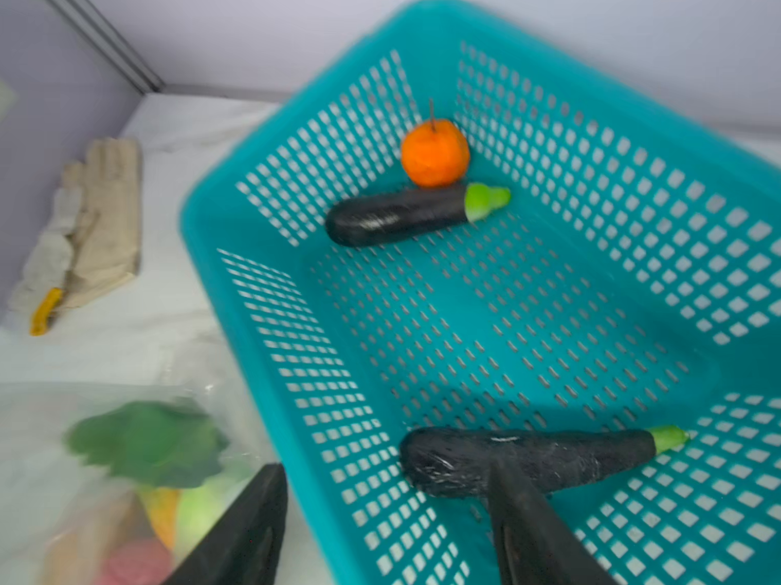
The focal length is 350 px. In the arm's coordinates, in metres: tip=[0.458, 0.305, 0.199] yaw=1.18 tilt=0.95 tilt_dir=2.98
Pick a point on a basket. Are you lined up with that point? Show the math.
Basket: pixel (669, 286)
Spot straight below the gripper: (447, 466)
Offset right in the picture ≈ 0.146 m
Offset up in the picture ≈ 0.095 m
Picture right, in the arm's axes = (cos(yaw), sin(yaw)) = (cos(1.18), sin(1.18)) = (0.381, 0.925)
Picture up, in the arm's axes = (-sin(yaw), cos(yaw)) = (-0.925, 0.381)
Move = offset right · picture right + offset up · picture up = 0.146 · (0.381, 0.925) + 0.095 · (-0.925, 0.381) = (-0.032, 0.171) m
Target = tip + move = (0.458, 0.305) + (-0.032, 0.171) = (0.426, 0.476) m
Distance to move = √((-0.032)² + 0.171²) = 0.174 m
Lined up (within 0.02 m)? 0.174 ≥ 0.02, so no
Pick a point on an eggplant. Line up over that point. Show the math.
Eggplant: pixel (446, 457)
Spot straight below the gripper: (447, 466)
Offset right in the picture ≈ 0.000 m
Offset up in the picture ≈ 0.005 m
Picture right, in the arm's axes = (cos(yaw), sin(yaw)) = (cos(1.18), sin(1.18)) = (0.381, 0.925)
Picture up, in the arm's axes = (-sin(yaw), cos(yaw)) = (-0.925, 0.381)
Move = offset right · picture right + offset up · picture up = 0.000 · (0.381, 0.925) + 0.005 · (-0.925, 0.381) = (-0.005, 0.002) m
Target = tip + move = (0.458, 0.305) + (-0.005, 0.002) = (0.453, 0.307) m
Distance to move = √((-0.005)² + 0.002²) = 0.005 m
Lined up before moving (within 0.02 m)? 0.005 < 0.02, so yes
